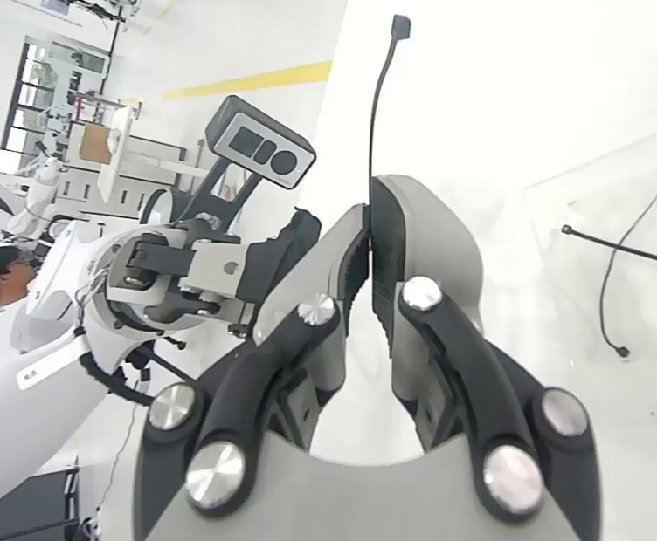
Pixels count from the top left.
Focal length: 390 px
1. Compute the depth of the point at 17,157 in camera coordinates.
The point at 17,157 sits 4968 mm from the camera.
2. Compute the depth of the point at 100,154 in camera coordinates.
The point at 100,154 sits 2580 mm from the camera.
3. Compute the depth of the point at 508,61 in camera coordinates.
The point at 508,61 sits 248 mm from the camera.
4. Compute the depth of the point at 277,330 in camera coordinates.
The point at 277,330 sits 87 mm from the camera.
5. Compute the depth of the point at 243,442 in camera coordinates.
The point at 243,442 sits 69 mm from the camera.
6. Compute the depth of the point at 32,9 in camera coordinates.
The point at 32,9 sits 4910 mm from the camera.
